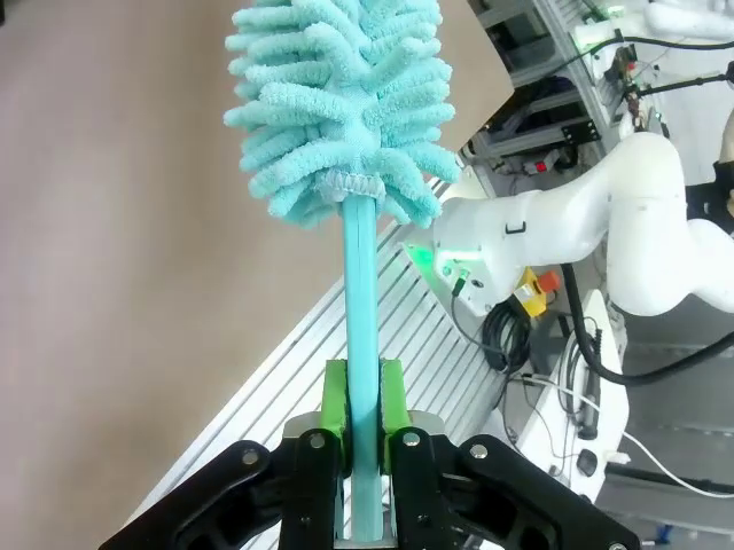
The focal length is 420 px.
I want to know how far the brown table at (116,288) is from the camera. Use millimetres.
about 281 millimeters

The spot at pixel (610,26) — depth (millimetres)?
about 1098 millimeters

Give me the range from the camera to the duster at (338,103). Use millimetres.
about 106 millimeters

The spot at pixel (106,418) or the spot at pixel (220,470): which one is farther away from the camera?
the spot at pixel (106,418)

I want to know how far the spot at pixel (665,355) is from the camera. Use millimetres.
about 2330 millimeters

